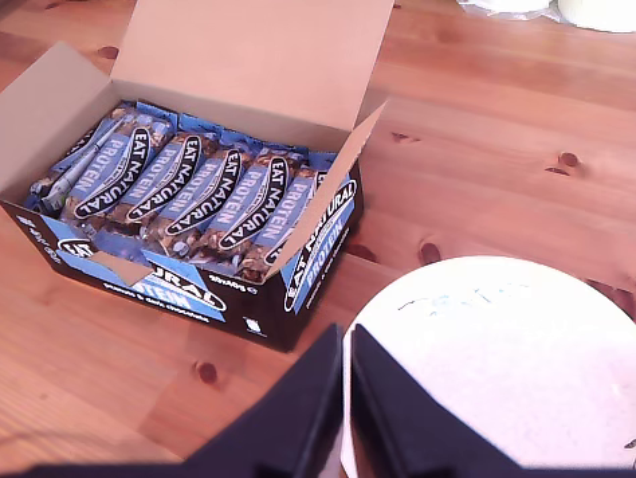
Which has the larger depth value, pixel (165, 136) or pixel (521, 271)?
=> Pixel (165, 136).
How much distance separates the camera from pixel (478, 359)? A rough figure will do.
=> 40 cm.
Distance of pixel (197, 161) from the lens? A rough figure will do.
=> 49 cm.
Straight-line distance, pixel (478, 359) to pixel (197, 161)? A rough figure will do.
=> 26 cm.
What's the camera's distance to pixel (94, 97)? A rough figure will do.
=> 51 cm.
